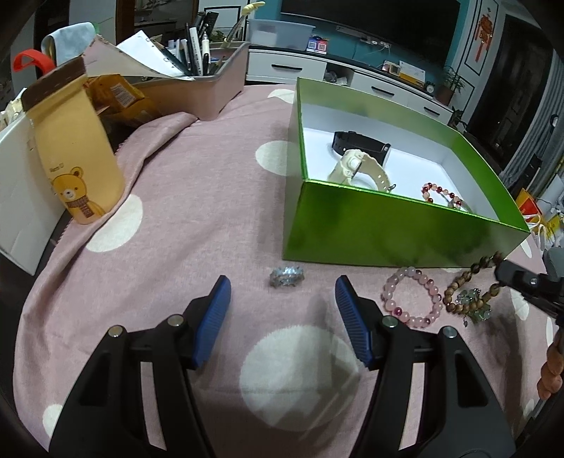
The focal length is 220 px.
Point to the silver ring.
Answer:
(286, 276)

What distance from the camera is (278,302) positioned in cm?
13.2

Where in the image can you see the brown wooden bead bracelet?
(469, 281)

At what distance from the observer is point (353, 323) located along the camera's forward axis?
85mm

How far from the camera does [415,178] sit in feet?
0.809

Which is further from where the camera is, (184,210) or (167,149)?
(167,149)

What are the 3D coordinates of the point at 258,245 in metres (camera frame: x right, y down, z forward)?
(-0.017, 0.016, 0.155)

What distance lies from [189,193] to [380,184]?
184 millimetres

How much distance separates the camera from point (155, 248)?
140mm

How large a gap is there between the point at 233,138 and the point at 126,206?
5.67 inches

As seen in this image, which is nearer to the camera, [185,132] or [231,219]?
[231,219]

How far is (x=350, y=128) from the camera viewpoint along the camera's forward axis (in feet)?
0.878

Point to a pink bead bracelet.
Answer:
[412,297]

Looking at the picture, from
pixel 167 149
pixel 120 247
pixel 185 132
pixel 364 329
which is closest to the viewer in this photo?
pixel 364 329

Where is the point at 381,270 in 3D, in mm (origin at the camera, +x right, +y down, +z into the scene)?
(78, 37, 155)

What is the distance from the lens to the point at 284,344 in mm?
115

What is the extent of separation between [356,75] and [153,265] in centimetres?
187.5

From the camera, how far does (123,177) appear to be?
17.1cm

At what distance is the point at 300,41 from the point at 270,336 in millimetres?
1806

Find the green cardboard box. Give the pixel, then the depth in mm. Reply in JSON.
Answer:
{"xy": [387, 233], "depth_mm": 121}

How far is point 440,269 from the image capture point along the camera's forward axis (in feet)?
0.531
